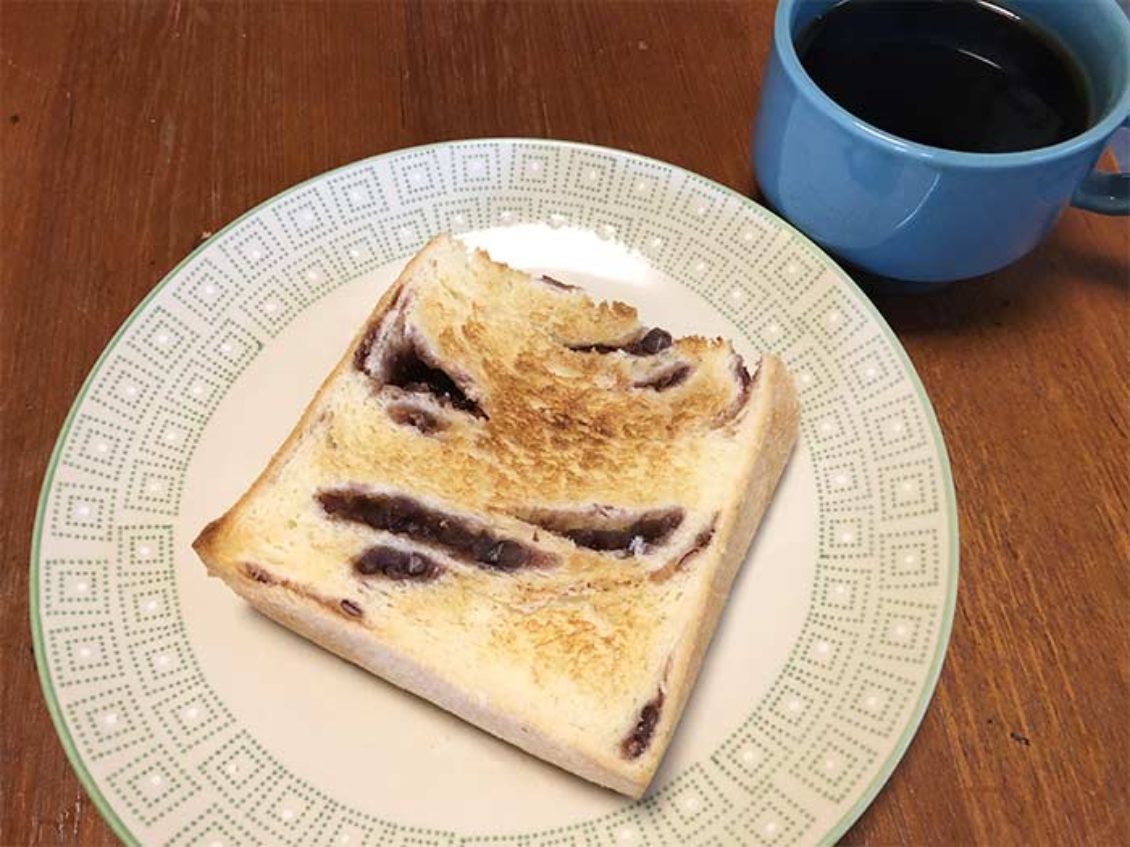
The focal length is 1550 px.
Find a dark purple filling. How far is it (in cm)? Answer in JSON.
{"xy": [431, 528], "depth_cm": 33.4}
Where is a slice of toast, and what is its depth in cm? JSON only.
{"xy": [518, 507], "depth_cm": 33.6}
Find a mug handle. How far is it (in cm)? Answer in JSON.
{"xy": [1104, 191], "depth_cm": 38.0}
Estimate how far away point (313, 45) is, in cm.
46.6
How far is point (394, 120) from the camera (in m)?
0.446
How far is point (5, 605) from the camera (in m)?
0.345
